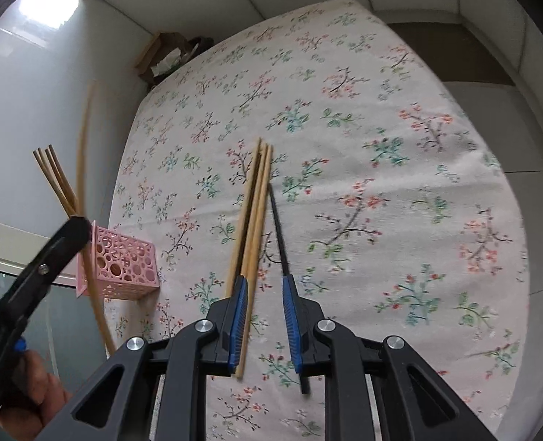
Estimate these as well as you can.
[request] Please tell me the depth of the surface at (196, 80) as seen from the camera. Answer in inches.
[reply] Maybe 14.0 inches.
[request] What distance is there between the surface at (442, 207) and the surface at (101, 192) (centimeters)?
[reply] They're about 67.0 centimeters apart.
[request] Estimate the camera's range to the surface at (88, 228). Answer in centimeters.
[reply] About 9.9 centimeters.
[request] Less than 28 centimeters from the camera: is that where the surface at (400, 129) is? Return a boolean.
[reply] True
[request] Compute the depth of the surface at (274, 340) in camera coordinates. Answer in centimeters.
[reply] Maybe 17.8 centimeters.
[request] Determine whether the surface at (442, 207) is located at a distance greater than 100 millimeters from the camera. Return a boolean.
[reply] True
